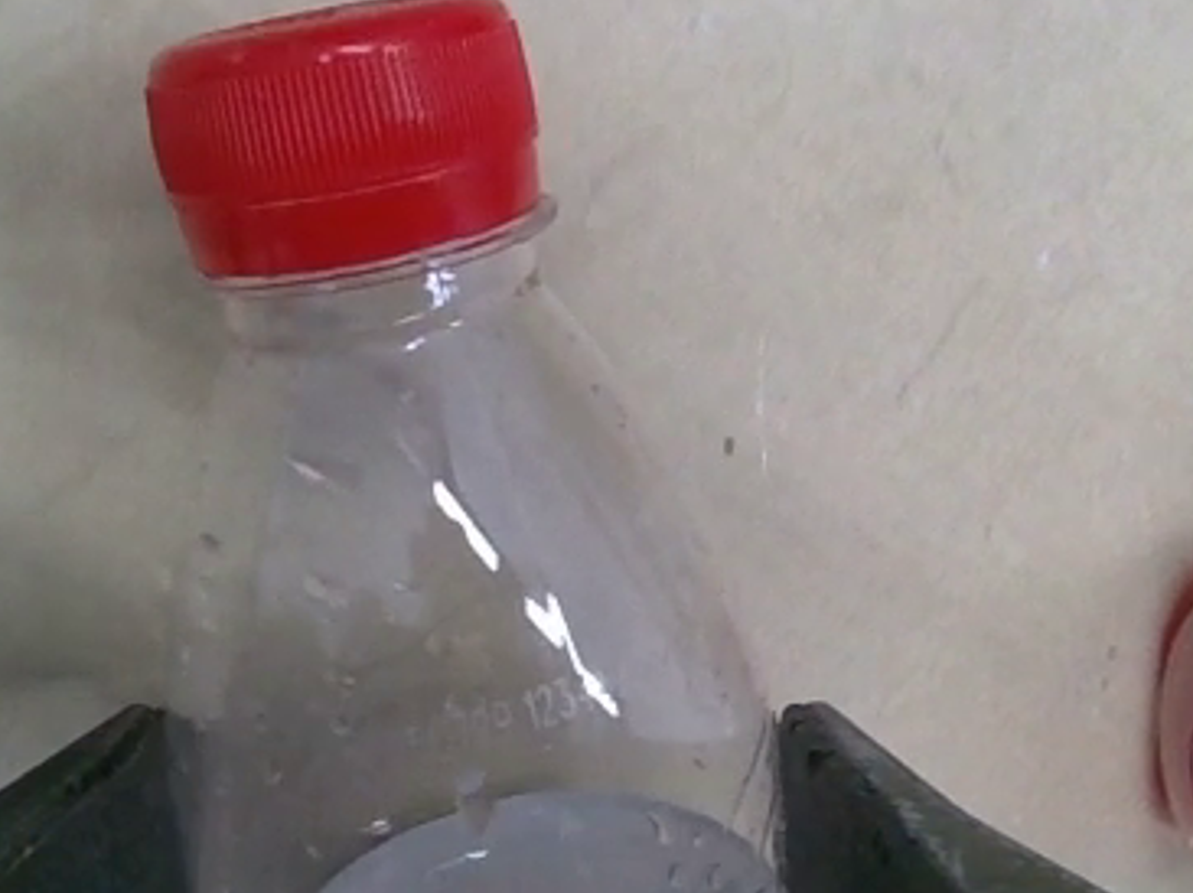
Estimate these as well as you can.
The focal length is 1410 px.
the red cap at (340,115) width (cm) ... 2.0
the red cap at (340,115) maximum length (cm) ... 3.1
